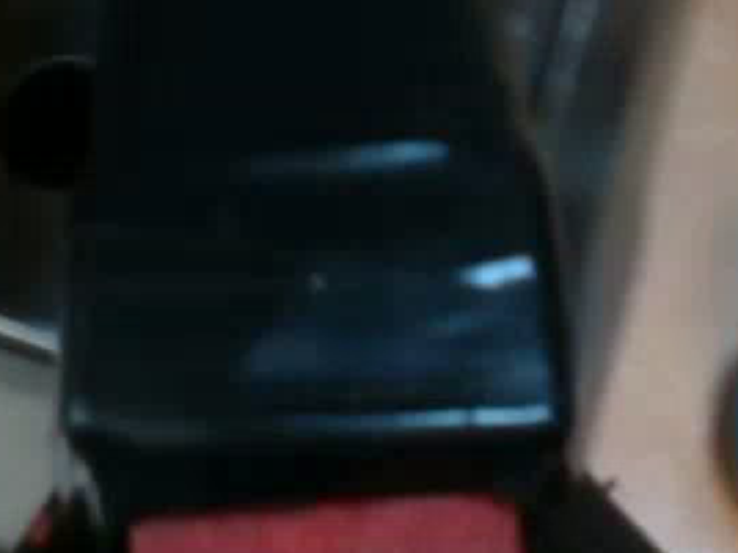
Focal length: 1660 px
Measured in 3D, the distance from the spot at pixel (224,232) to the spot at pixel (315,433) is 0.01 m.
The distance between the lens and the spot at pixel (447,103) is 0.09 m.
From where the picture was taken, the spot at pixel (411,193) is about 0.09 m away.
